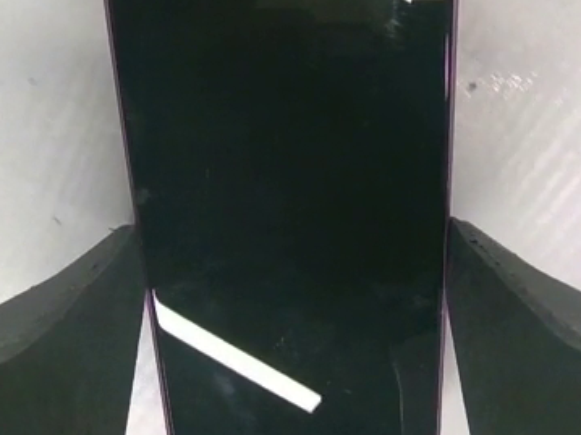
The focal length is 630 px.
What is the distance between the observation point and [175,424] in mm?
165

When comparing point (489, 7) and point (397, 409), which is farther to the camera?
point (397, 409)

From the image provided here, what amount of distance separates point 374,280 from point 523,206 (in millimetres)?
43

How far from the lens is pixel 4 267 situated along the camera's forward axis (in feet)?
0.506

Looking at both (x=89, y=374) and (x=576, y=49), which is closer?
(x=89, y=374)

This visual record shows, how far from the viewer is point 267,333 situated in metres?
0.154

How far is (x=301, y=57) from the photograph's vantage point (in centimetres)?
12.8

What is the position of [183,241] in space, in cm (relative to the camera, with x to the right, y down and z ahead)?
(-2.4, 0.5, 14.5)

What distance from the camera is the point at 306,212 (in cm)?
14.2

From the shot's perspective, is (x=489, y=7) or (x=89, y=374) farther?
(x=489, y=7)

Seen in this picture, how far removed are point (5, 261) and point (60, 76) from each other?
0.048 meters

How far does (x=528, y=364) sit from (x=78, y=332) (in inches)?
2.70

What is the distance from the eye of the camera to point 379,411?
0.535 feet

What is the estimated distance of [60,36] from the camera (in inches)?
5.27

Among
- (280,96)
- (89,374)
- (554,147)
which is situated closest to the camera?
(89,374)

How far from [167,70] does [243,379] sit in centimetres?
7.8

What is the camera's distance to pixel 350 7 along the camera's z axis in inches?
4.90

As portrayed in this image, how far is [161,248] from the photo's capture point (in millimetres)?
145

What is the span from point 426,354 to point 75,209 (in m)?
0.091

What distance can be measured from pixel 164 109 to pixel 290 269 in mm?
46

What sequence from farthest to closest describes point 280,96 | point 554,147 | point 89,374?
point 554,147 > point 280,96 > point 89,374

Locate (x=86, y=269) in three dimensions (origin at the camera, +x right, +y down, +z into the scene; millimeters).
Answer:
(-37, 9, 116)

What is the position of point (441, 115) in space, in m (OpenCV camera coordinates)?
(0.032, -0.022, 0.133)
